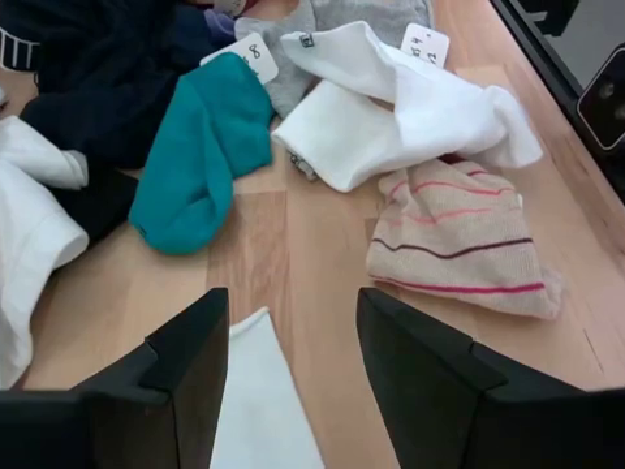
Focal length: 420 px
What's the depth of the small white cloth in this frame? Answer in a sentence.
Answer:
That's 0.191 m.
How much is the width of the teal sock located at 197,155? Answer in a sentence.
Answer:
I'd say 0.062 m.
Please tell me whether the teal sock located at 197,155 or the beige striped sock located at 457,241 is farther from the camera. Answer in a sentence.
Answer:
The farther one is the teal sock.
